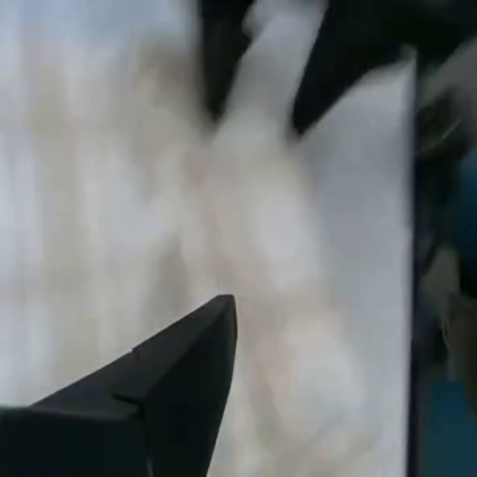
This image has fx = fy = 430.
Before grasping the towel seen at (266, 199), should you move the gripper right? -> No.
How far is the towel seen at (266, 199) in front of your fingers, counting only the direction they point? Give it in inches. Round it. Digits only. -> 7
